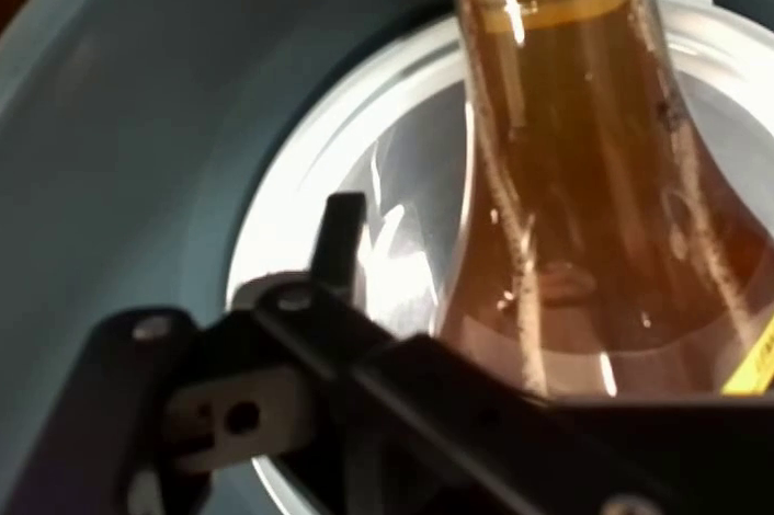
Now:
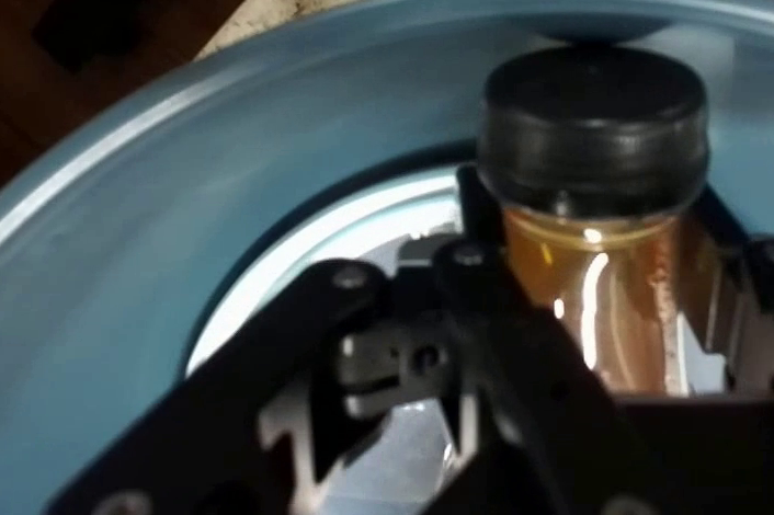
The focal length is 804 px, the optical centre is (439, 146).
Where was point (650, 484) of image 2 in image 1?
on the gripper
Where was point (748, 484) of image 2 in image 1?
on the gripper
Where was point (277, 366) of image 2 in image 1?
on the gripper
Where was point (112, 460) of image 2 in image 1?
on the gripper
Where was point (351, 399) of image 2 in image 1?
on the gripper
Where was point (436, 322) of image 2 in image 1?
on the gripper
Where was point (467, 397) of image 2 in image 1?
on the gripper
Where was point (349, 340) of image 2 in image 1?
on the gripper
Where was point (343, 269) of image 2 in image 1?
on the gripper
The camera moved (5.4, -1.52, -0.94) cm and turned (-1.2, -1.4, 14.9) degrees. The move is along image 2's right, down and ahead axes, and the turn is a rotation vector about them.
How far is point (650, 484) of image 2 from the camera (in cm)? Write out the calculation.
Same point in image 1: it moves with the camera, so can't triangulate
Depth by eye ≈ 7.3 cm
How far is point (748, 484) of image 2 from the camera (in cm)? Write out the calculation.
Same point in image 1: it moves with the camera, so can't triangulate
Depth by eye ≈ 8.4 cm
